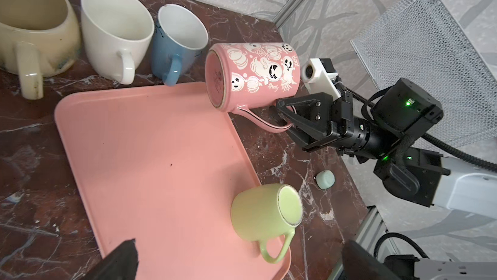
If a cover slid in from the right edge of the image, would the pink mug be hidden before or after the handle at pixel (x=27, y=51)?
Before
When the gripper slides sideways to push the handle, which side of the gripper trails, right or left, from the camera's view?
Right
